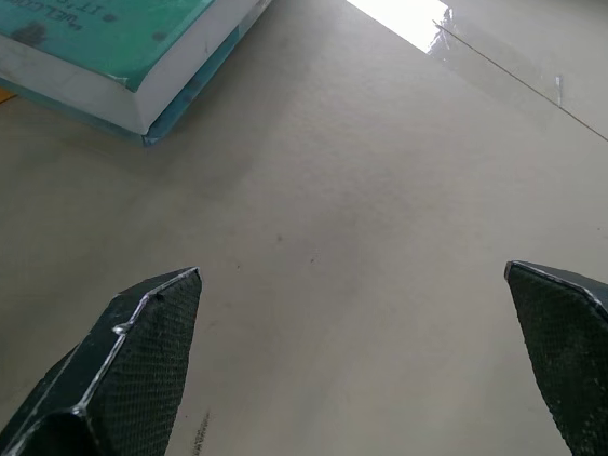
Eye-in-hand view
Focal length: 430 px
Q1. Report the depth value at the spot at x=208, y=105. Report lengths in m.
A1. 0.209 metres

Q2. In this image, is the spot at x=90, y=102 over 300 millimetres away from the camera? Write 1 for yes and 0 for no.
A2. 0

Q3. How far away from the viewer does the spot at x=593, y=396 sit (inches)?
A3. 2.7 inches

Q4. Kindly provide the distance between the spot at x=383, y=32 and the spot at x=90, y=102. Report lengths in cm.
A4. 18.2 centimetres

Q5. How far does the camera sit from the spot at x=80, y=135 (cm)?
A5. 18.4 centimetres

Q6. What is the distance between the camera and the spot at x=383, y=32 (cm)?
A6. 26.5 centimetres

